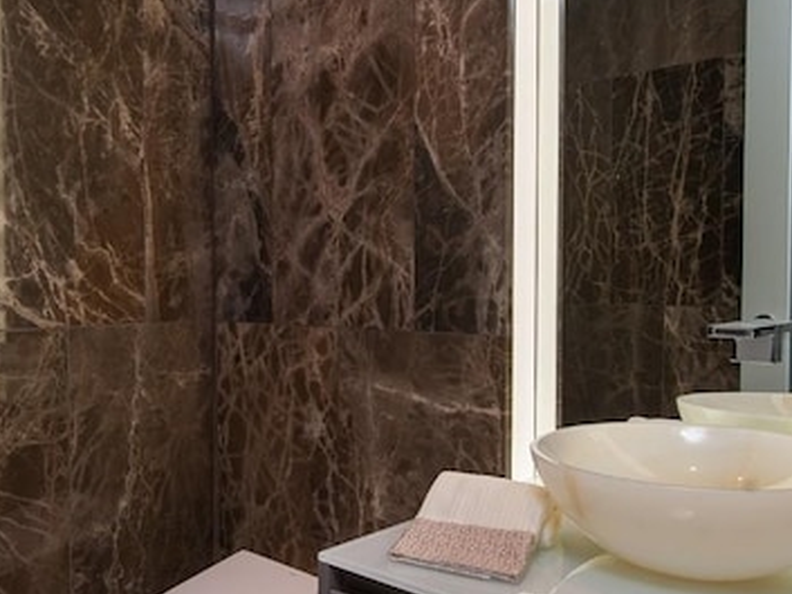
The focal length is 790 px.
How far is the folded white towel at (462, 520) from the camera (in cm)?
99.1
